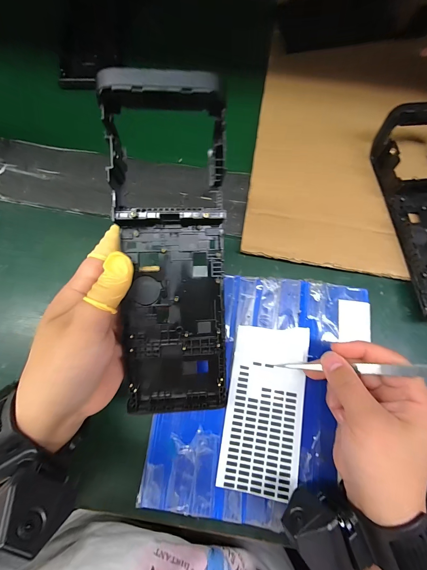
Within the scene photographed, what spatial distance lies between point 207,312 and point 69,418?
110 mm

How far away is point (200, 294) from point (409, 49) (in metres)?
0.479

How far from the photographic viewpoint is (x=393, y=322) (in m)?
0.259

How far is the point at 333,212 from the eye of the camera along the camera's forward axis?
289 millimetres

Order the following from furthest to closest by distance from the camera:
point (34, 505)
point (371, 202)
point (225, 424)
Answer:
point (371, 202) > point (225, 424) > point (34, 505)

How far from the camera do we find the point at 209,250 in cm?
19.5

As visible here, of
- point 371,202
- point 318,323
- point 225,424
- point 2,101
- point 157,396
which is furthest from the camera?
point 2,101

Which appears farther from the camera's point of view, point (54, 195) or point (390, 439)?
point (54, 195)

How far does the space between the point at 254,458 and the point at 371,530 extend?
0.085 m

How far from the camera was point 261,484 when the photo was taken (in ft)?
0.705

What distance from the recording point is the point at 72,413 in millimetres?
159

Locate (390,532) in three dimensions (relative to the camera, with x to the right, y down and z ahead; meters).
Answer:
(0.108, 0.151, 0.159)

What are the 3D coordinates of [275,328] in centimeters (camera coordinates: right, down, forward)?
(5.8, 4.1, 24.5)

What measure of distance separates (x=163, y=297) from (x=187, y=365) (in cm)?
5.6

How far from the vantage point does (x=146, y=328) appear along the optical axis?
0.640ft

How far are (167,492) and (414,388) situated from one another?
0.205 meters

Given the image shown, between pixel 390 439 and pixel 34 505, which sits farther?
pixel 390 439

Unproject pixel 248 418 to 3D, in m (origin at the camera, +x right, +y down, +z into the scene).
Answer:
(0.030, 0.115, 0.226)

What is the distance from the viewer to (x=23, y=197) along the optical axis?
0.301 metres

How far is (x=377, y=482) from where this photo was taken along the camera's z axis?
6.33 inches

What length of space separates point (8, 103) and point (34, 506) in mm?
536

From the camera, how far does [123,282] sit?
165 mm

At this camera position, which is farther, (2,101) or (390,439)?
(2,101)
